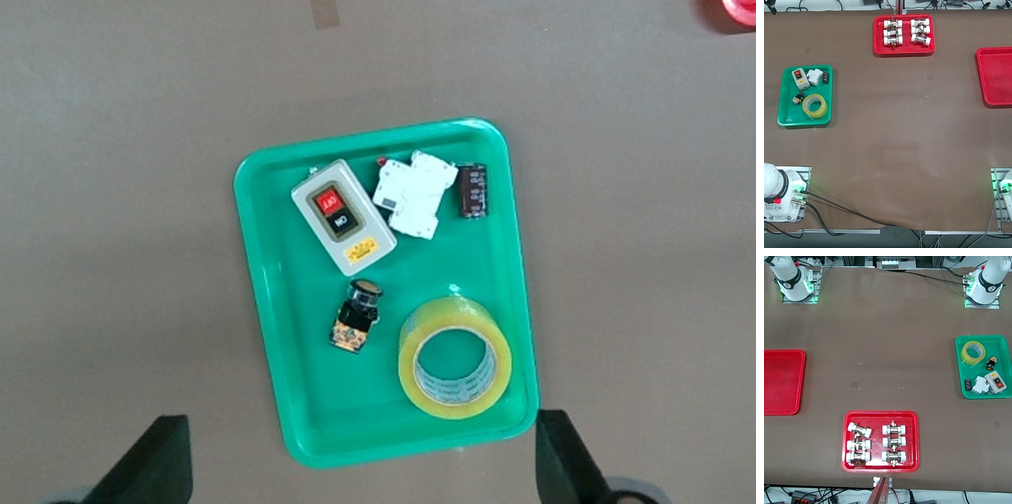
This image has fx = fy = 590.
> whats the distance to the tape at (455, 312) from the gripper fingers
I need it in millimetres.
405 millimetres
